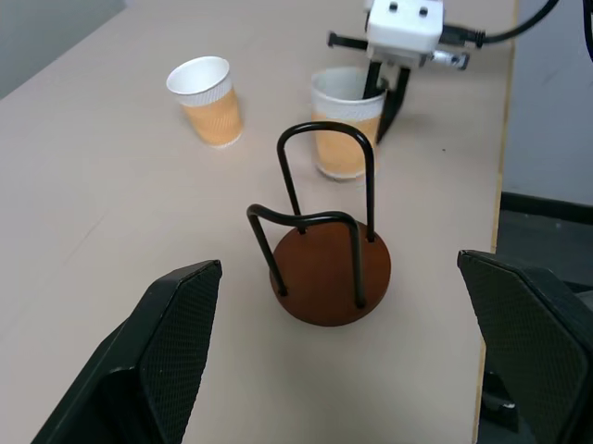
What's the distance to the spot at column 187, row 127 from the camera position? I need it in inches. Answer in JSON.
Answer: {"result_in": 18.3}
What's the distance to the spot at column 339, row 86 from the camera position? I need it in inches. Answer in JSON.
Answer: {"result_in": 13.7}
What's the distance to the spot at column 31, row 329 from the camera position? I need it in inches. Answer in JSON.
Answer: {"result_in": 12.8}
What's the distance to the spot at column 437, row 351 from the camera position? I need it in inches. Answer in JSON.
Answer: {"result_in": 10.2}
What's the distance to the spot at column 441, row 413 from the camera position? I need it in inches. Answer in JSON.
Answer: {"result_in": 9.3}
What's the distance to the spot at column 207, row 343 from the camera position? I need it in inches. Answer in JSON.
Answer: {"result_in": 3.7}
